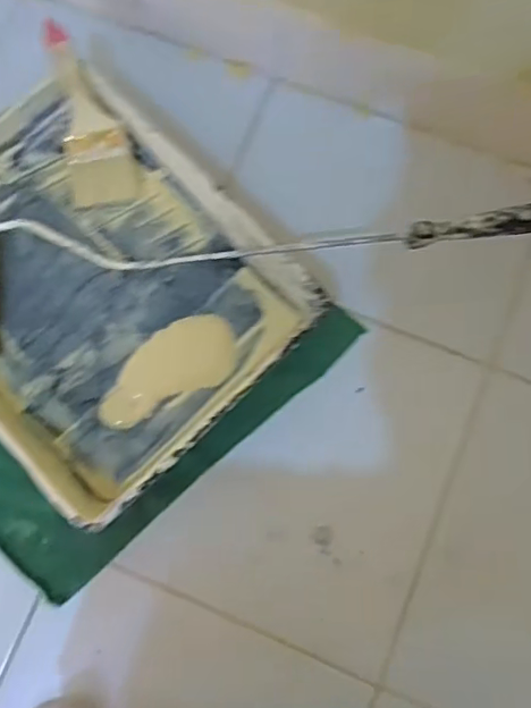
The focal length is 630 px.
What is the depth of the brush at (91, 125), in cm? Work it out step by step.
Opposite edges: (53, 19), (86, 208)
True size across the line of sight ≈ 17.6 cm
Size in the image = √((86 - 53)² + (208 - 19)²) = 192 px
Depth = focal length × true size / size in the image = 630 × 17.6 / 192 = 57.8 cm
